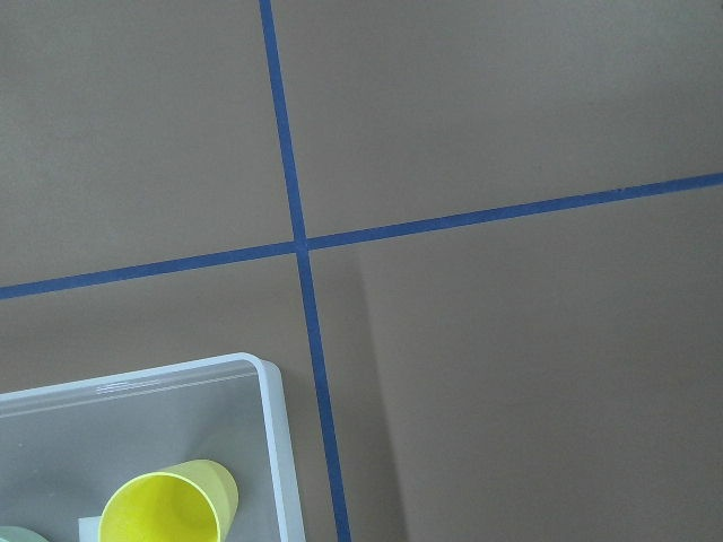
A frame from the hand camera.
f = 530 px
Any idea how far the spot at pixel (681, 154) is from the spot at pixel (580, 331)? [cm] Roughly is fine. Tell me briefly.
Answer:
It's about 17 centimeters.
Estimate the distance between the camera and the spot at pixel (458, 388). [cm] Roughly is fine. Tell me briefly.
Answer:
41 centimeters or so.
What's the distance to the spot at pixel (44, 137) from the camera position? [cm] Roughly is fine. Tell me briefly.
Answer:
The spot at pixel (44, 137) sits about 44 centimeters away.
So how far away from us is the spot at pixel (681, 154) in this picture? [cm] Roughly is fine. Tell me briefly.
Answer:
Close to 43 centimeters.
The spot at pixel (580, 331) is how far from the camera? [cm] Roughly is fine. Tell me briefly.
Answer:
Depth: 42 centimeters.
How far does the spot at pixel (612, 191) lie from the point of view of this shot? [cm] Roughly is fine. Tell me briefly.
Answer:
It's 43 centimeters away.
